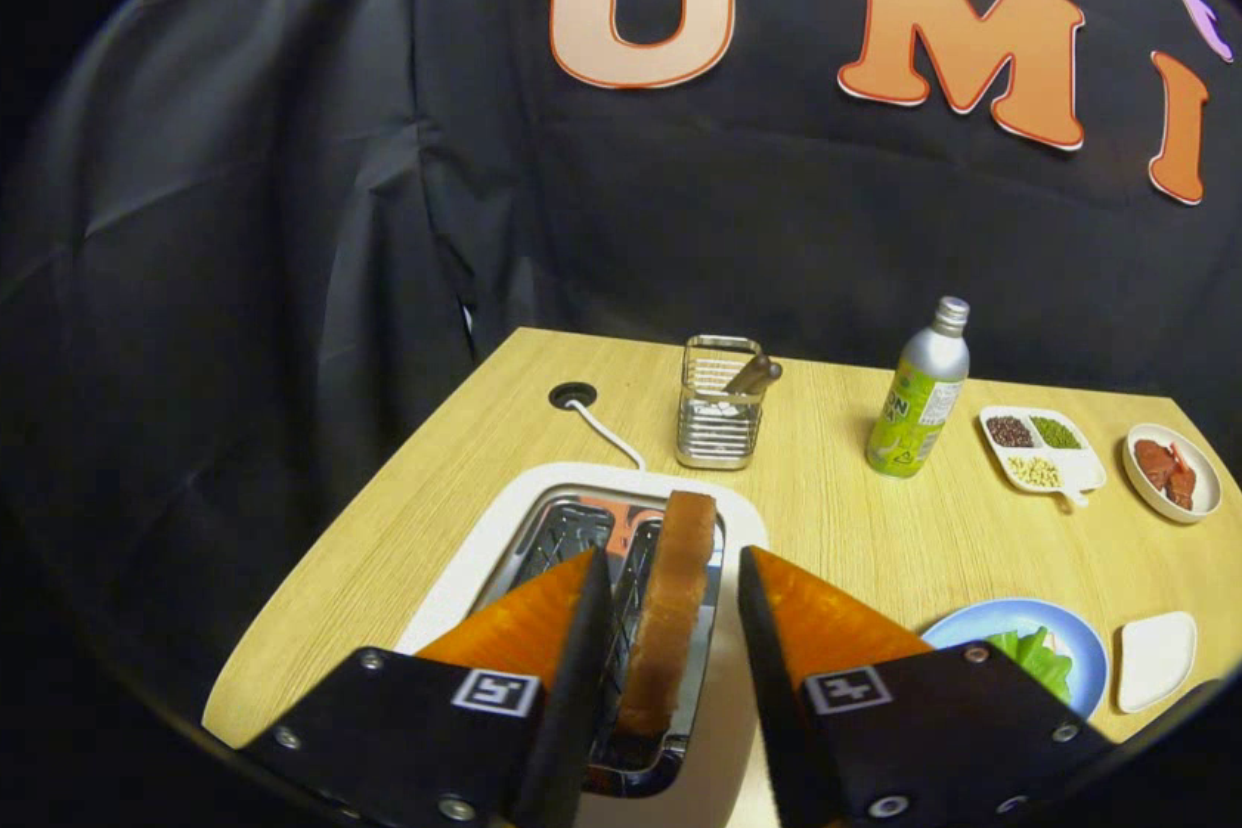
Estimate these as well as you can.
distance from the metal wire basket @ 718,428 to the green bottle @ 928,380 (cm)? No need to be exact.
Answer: approx. 19 centimetres
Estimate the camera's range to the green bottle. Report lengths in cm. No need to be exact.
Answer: approx. 37 centimetres
